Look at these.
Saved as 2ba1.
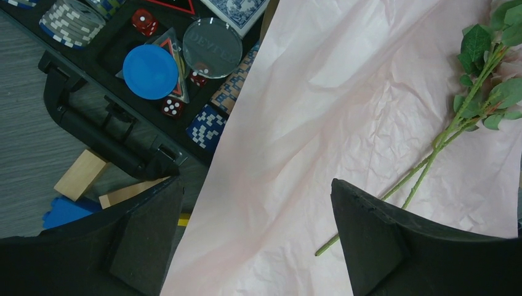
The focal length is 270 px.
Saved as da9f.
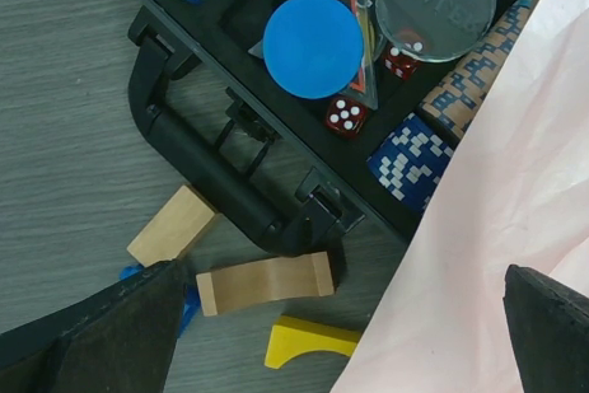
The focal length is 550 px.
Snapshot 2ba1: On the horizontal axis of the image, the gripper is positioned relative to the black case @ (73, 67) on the right.
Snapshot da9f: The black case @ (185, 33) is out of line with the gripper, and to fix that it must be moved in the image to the right.
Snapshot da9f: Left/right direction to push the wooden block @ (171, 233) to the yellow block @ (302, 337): right.
